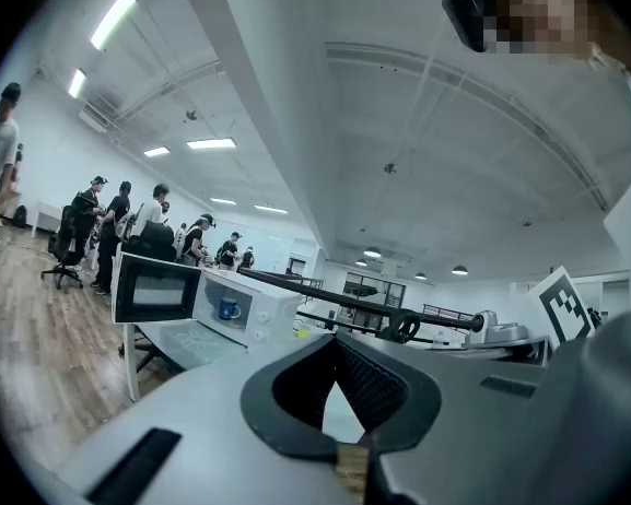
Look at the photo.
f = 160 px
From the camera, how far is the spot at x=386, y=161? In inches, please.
103.3 inches

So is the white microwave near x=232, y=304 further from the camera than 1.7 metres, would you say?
no

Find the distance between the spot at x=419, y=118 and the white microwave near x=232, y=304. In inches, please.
116.2 inches

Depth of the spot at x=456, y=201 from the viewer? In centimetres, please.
275.0 centimetres

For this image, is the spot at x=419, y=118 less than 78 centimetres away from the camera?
no

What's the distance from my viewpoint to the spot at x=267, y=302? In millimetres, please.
583 millimetres

